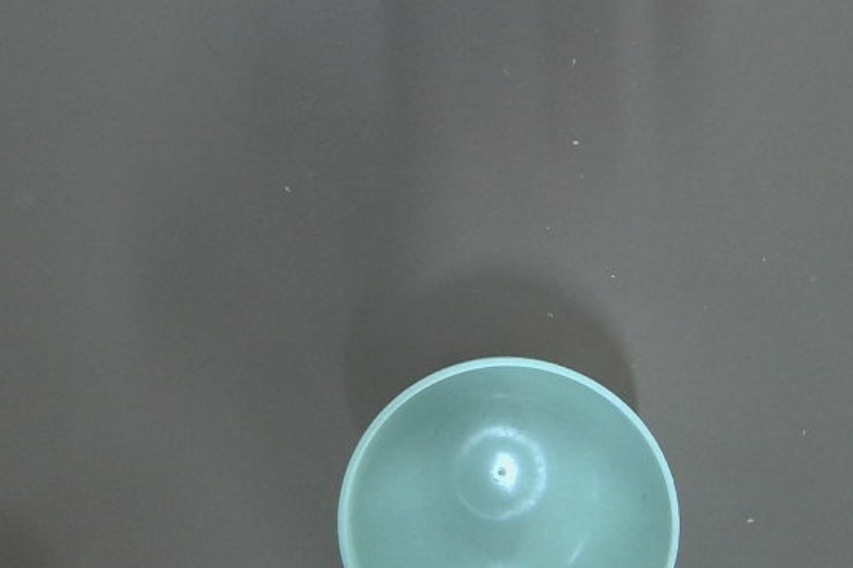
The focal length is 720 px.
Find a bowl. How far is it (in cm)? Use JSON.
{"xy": [508, 479], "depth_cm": 33.7}
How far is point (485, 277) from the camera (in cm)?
33.6
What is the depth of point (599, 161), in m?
0.331
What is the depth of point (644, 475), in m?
0.293
